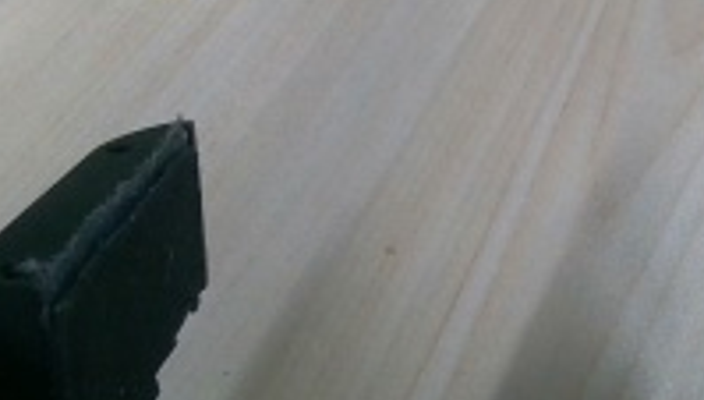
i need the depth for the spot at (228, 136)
0.141 m
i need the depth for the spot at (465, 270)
0.132 m
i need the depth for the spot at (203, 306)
0.131 m
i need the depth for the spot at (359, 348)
0.128 m
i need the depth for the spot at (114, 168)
0.084 m
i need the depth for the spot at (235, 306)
0.131 m
